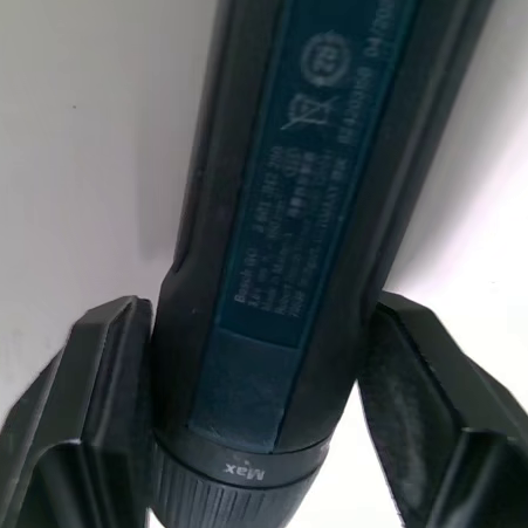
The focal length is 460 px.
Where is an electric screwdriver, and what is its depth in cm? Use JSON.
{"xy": [330, 90], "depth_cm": 5.7}
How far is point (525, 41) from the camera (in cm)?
7.6
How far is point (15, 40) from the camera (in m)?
0.083
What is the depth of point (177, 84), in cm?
8.2
